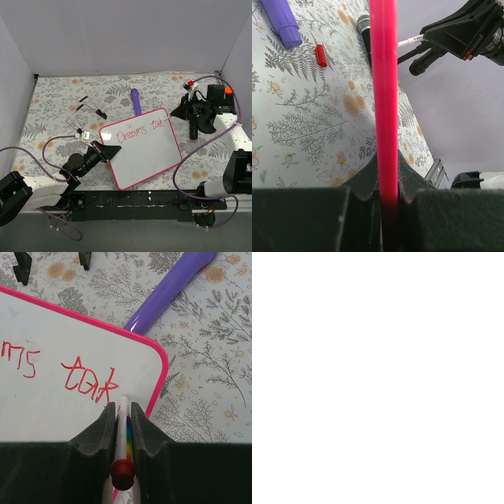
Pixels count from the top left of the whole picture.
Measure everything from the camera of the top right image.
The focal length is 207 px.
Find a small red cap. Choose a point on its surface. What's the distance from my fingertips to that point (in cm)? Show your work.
Where the fingertips would meet: pixel (389, 152), depth ≈ 14.9 cm
Small red cap: pixel (320, 55), depth ≈ 35.2 cm
Ahead = object depth − fingertip depth = 35.2 − 14.9 = 20.3 cm
Right of the fingertips ≈ -12.0 cm
Down from the fingertips ≈ -14.3 cm
Straight-line distance = √(ahead² + right² + down²) = √(20.3² + (-12.0)² + (-14.3)²) = 27.6 cm
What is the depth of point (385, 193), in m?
0.07
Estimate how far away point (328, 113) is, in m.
0.33
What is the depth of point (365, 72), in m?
0.51
